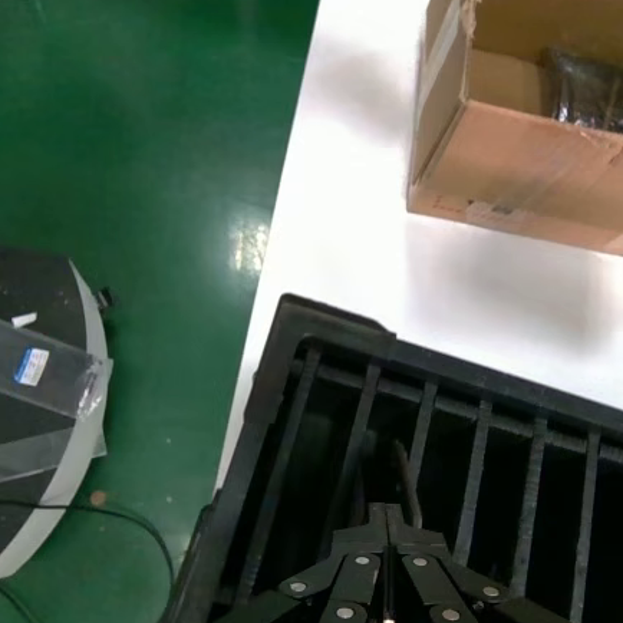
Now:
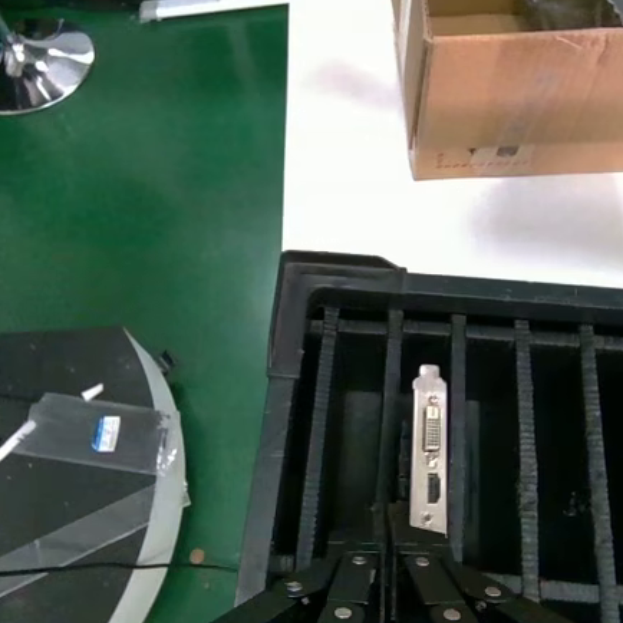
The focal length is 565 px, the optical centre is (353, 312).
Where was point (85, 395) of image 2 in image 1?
[15, 322]
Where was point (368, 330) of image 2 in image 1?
[344, 380]
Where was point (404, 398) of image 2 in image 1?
[363, 446]
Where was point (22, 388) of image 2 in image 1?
out of view
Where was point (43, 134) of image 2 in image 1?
[14, 17]
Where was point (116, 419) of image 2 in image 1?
[45, 354]
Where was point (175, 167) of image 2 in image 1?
[153, 93]
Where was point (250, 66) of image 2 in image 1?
[254, 7]
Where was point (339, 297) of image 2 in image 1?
[325, 345]
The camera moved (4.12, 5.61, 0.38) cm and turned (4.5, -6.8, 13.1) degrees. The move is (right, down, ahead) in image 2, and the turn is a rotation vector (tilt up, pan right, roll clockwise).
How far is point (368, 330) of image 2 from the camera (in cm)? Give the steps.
Same point in image 1: (344, 380)
Lens distortion: small
Corrected for the turn = (344, 380) rotated by (-4.5, 6.8, -13.1) degrees = (432, 418)
Disparity in y = 418 − 330 = 88 px
Pixels from centre = 418 − 312 = 106 px
Depth = (focal length × move down − pixels from centre × move ahead) ÷ disparity = (565 × 5.61 − 106 × 0.38) ÷ 88 = (3169.65 − 40.28) ÷ 88 = 3129.37 ÷ 88 = 35.6 cm
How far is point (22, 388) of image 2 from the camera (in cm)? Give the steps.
Same point in image 1: out of view, so can't triangulate
Estimated depth ≈ 91.8 cm
